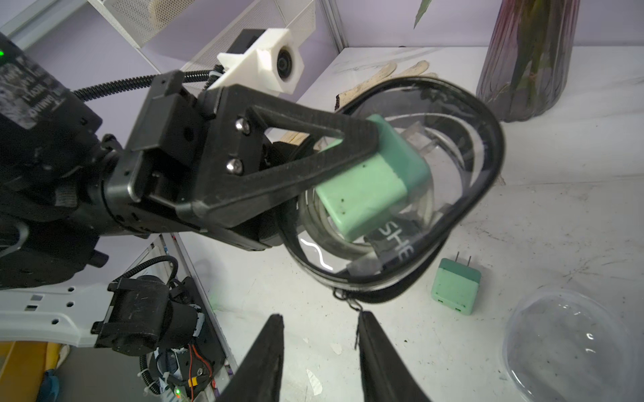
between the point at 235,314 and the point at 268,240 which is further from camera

The point at 235,314.

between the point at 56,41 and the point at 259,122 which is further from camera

The point at 56,41.

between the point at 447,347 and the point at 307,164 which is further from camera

The point at 447,347.

